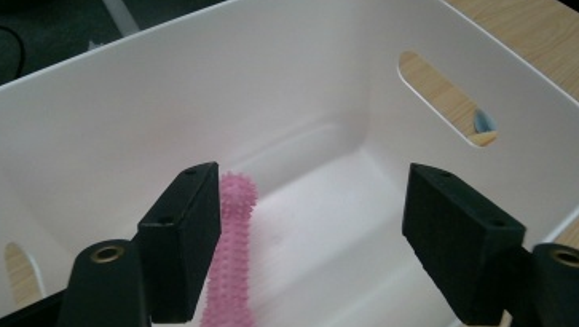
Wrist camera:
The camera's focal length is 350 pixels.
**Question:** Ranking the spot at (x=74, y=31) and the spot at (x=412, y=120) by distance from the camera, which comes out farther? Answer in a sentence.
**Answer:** The spot at (x=74, y=31) is the farther one.

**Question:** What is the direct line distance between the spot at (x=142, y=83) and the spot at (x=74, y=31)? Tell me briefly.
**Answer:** Looks like 148.8 centimeters.

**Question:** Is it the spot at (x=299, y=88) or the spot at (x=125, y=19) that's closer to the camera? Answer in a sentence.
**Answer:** The spot at (x=299, y=88) is closer to the camera.

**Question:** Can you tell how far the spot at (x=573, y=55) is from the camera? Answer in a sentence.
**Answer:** That's 40.4 centimeters.

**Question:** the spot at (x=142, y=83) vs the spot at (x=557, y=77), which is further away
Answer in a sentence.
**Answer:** I think the spot at (x=557, y=77).

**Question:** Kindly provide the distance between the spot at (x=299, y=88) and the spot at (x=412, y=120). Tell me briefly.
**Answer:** Straight line: 9.0 centimeters.

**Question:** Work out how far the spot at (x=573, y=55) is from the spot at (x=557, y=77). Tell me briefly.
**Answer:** Close to 4.8 centimeters.

